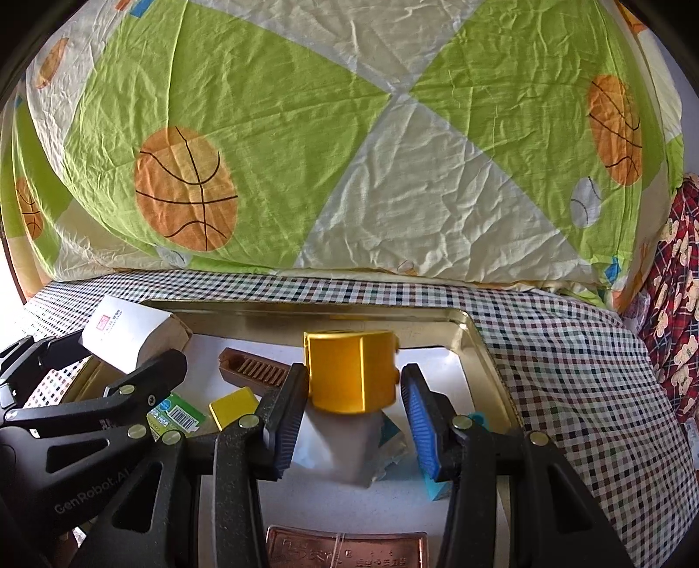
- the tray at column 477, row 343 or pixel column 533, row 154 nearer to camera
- Measured from the camera, the closer of the tray at column 477, row 343 and pixel column 533, row 154 is the tray at column 477, row 343.
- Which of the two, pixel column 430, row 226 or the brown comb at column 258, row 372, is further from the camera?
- Between pixel column 430, row 226 and the brown comb at column 258, row 372, the greater distance from the camera belongs to pixel column 430, row 226.
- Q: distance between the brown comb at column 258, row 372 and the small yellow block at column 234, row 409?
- Between the brown comb at column 258, row 372 and the small yellow block at column 234, row 409, the distance is 4.3 cm.
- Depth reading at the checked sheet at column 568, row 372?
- The checked sheet at column 568, row 372 lies at roughly 19.4 cm from the camera.
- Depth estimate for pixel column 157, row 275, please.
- The camera's distance to pixel column 157, row 275 comes out to 35.0 cm.
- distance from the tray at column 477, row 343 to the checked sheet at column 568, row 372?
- Measured point to point, the tray at column 477, row 343 and the checked sheet at column 568, row 372 are 13.4 cm apart.
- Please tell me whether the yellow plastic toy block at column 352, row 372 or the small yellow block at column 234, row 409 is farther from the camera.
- For the yellow plastic toy block at column 352, row 372 versus the small yellow block at column 234, row 409, the deeper object is the small yellow block.
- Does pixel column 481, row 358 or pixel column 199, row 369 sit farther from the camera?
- When pixel column 481, row 358 and pixel column 199, row 369 are compared by camera distance, the farther is pixel column 199, row 369.
